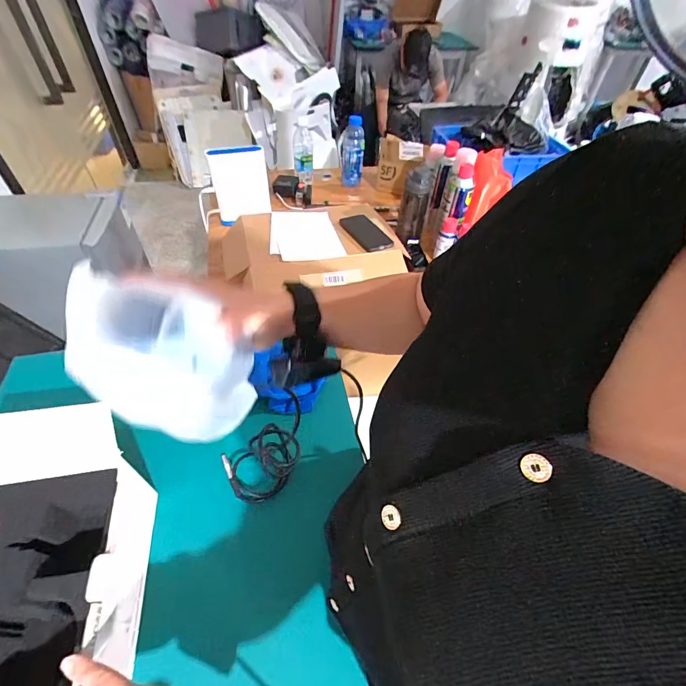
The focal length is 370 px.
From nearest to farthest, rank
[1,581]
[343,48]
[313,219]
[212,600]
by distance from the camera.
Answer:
[1,581], [212,600], [313,219], [343,48]

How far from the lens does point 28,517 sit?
16.99 inches

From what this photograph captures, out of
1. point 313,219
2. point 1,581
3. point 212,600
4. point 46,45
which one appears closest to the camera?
point 1,581

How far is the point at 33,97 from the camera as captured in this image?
1.604m

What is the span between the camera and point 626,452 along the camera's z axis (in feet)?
0.497

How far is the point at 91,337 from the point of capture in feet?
0.816

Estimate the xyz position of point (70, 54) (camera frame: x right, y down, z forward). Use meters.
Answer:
(-1.201, -1.271, 1.658)

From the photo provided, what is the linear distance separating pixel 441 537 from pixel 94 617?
13.42 inches

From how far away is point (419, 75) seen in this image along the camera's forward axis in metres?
2.282

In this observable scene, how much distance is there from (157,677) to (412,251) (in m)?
0.974

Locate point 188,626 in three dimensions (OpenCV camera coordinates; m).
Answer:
(-0.187, 0.344, 0.442)

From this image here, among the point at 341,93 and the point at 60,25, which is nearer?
the point at 60,25

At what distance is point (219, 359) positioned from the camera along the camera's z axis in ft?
0.957

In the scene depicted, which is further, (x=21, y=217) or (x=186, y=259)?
(x=186, y=259)

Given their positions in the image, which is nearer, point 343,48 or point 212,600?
point 212,600

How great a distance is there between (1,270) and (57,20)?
1.322 metres

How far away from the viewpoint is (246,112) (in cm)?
183.0

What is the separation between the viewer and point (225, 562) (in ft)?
1.645

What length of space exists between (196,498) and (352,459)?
0.242m

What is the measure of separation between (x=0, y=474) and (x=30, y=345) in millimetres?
721

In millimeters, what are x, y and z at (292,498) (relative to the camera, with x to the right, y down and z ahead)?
(-79, 241, 566)

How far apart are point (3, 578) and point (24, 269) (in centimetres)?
91.9

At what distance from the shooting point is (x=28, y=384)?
2.132ft
